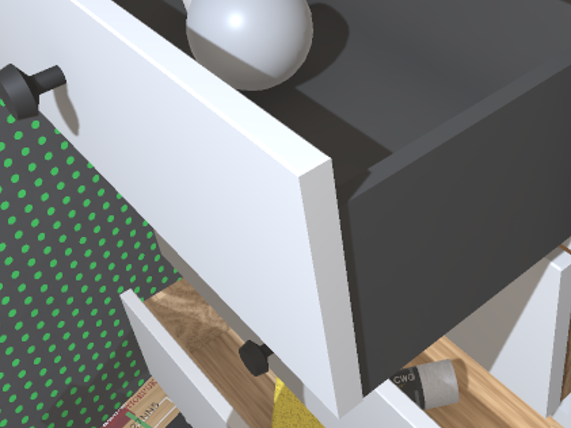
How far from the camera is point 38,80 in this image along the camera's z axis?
402 millimetres

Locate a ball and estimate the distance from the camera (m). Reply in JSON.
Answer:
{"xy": [250, 27], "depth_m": 0.435}

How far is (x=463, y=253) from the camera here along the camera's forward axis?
12.43 inches

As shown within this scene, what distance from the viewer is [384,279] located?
0.291 metres

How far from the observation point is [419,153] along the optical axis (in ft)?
0.884

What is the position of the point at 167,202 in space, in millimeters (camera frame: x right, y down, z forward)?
(-51, -5, 366)

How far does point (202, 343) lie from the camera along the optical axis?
89.1 centimetres

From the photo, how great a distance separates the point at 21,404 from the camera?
4.171 feet

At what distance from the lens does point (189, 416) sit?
811 mm

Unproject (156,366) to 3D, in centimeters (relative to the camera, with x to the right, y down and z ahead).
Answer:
(-12.2, 14.6, 82.4)

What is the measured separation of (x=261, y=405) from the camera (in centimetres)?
82.9
